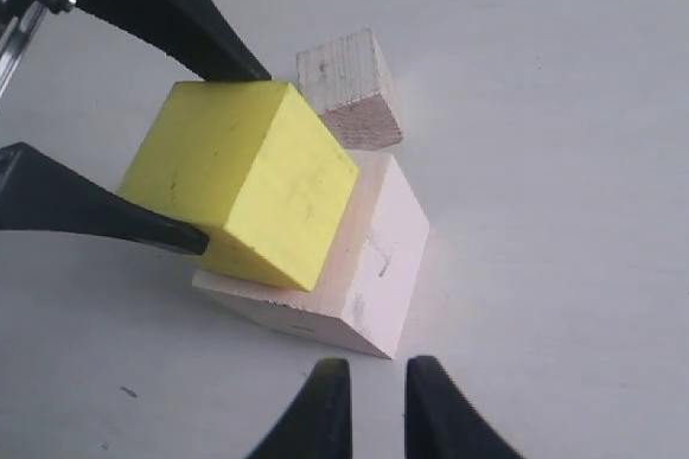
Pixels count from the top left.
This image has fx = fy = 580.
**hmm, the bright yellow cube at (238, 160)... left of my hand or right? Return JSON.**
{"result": "left"}

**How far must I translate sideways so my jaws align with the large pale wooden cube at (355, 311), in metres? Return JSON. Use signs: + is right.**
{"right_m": -0.007}

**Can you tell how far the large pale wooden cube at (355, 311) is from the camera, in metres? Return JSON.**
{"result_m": 0.257}

